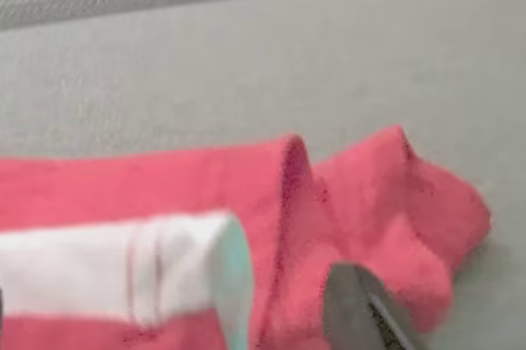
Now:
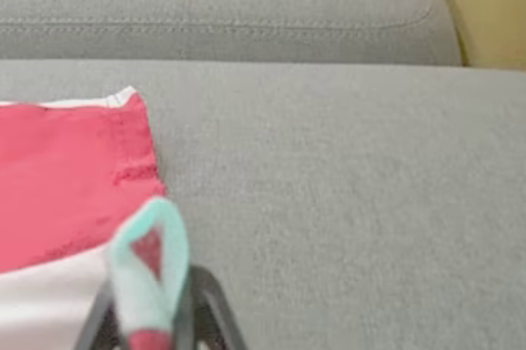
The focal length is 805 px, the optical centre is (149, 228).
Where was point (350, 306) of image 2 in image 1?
out of view
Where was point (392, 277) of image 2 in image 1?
out of view
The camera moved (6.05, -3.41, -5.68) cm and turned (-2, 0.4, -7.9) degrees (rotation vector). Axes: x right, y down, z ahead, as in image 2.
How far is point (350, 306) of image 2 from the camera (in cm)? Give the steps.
Same point in image 1: out of view, so can't triangulate
Depth ≈ 30.0 cm
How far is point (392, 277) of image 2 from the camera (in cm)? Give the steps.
Same point in image 1: out of view, so can't triangulate
Depth ≈ 31.3 cm
